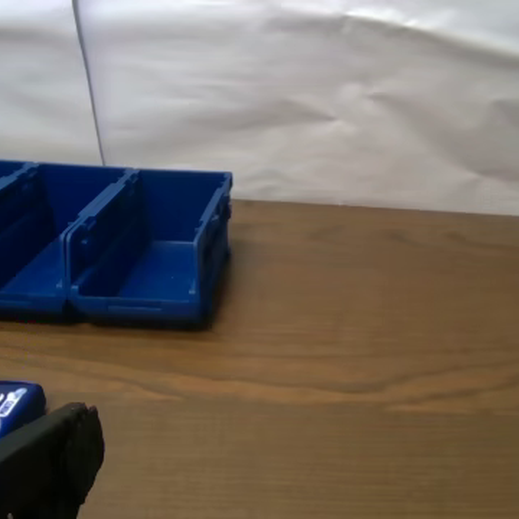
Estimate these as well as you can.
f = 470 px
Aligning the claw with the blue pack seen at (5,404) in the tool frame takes 18.8 centimeters left and 12.7 centimeters down.
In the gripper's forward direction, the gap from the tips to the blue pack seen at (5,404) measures 12.4 centimeters.
